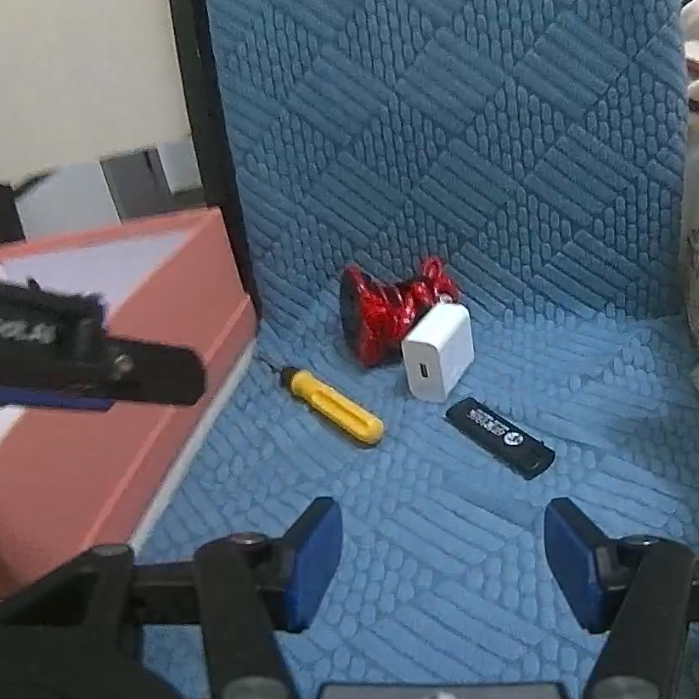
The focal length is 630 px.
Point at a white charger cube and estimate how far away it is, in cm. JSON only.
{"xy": [437, 352], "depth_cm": 43.0}
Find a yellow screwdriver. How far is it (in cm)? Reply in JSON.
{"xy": [335, 405], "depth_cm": 44.1}
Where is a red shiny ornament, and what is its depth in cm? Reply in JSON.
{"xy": [395, 312], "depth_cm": 46.6}
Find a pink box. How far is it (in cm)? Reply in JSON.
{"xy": [93, 459], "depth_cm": 34.3}
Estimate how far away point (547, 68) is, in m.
0.419
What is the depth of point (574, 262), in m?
0.494
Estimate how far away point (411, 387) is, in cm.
45.5
